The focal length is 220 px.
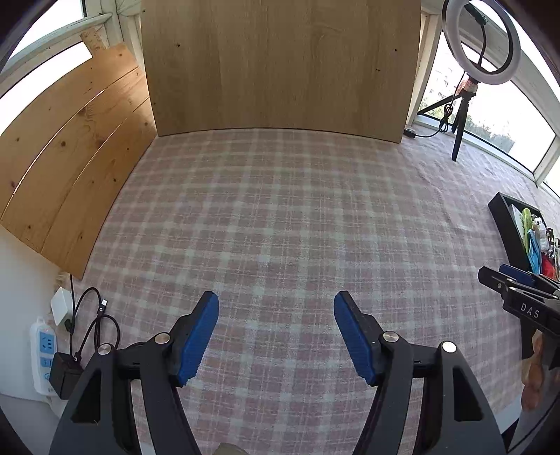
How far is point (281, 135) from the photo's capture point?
1.270ft

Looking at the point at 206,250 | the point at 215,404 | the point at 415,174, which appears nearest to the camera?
the point at 215,404

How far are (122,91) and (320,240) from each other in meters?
0.473

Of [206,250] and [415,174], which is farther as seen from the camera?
[415,174]

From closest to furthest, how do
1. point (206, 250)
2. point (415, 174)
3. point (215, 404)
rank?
1. point (215, 404)
2. point (206, 250)
3. point (415, 174)

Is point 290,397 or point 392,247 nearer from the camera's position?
point 290,397

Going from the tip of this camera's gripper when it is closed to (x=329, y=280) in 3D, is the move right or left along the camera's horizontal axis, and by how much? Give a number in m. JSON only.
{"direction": "right", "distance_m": 0.059}

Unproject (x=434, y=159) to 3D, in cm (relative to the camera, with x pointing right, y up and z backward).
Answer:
(36.0, 17.0, -37.9)

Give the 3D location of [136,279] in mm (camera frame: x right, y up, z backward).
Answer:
(-186, -61, -235)

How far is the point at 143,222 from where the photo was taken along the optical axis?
11.11 inches

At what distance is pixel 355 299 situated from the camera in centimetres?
22.5

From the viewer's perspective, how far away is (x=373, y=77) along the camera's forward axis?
296 mm

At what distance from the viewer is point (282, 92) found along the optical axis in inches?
13.42

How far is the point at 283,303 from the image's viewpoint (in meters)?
0.223

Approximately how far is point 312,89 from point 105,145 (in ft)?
1.296

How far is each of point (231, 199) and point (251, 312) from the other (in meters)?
0.160

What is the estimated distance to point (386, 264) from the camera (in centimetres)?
24.6

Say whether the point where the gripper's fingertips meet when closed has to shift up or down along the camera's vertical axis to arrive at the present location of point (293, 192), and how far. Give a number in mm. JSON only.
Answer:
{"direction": "up", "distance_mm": 93}

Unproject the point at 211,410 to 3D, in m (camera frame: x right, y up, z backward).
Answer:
(-0.068, -0.182, -0.158)

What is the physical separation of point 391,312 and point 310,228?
14.7 centimetres

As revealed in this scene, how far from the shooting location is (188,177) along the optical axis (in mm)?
328

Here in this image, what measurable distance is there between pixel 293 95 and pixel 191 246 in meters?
0.319

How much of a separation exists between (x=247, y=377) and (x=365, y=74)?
49.2 centimetres

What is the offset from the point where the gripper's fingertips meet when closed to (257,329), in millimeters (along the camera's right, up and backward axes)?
(-21, -65, -78)

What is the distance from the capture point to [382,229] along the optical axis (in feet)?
0.897

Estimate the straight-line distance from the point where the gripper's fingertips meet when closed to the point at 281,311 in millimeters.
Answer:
100

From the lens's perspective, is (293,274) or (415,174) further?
(415,174)
